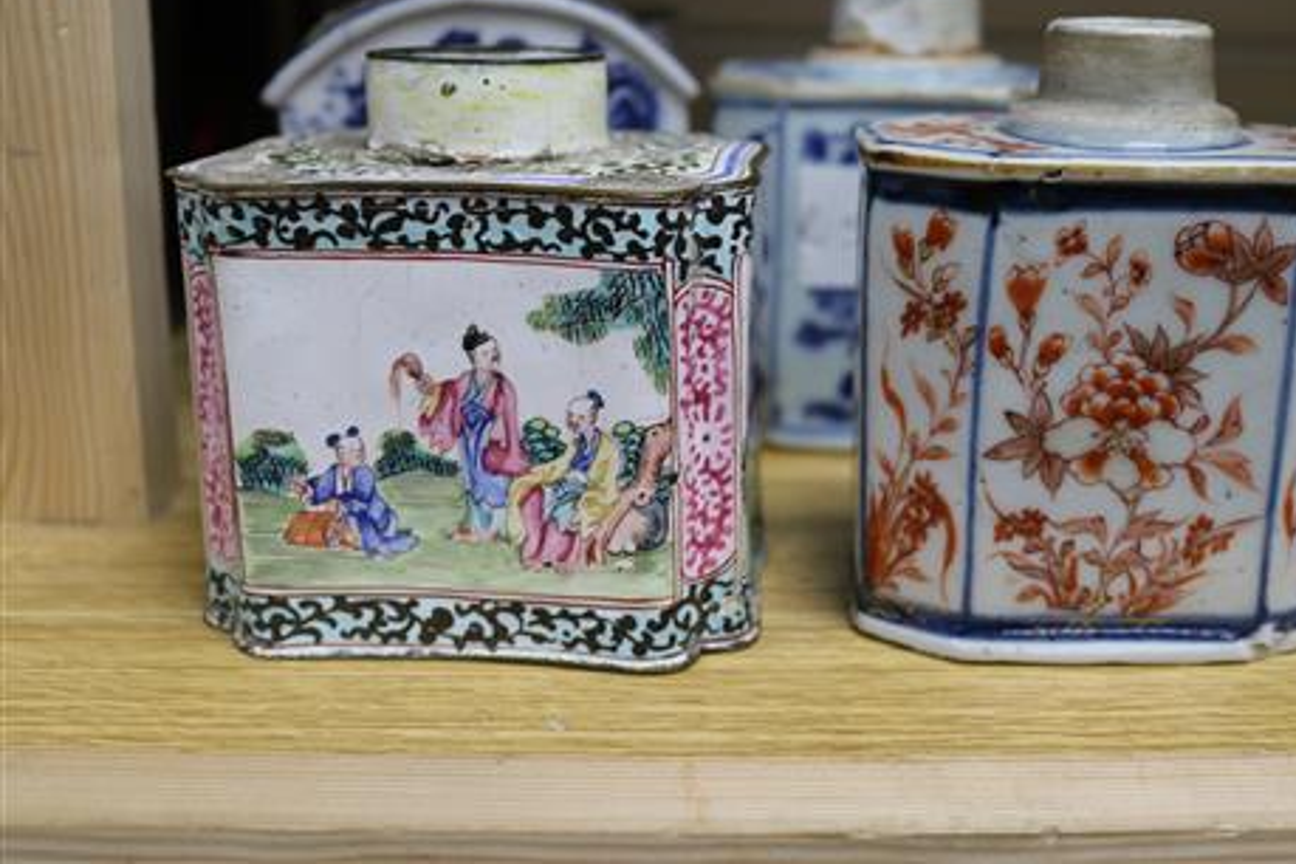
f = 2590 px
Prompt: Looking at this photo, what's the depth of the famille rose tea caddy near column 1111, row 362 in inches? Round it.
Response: 19 inches

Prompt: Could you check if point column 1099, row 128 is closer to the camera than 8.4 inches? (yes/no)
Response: no

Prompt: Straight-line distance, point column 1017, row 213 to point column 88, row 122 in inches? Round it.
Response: 8 inches

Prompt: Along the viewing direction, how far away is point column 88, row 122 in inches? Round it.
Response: 21 inches

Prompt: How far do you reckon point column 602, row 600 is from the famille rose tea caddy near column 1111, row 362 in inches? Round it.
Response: 4 inches

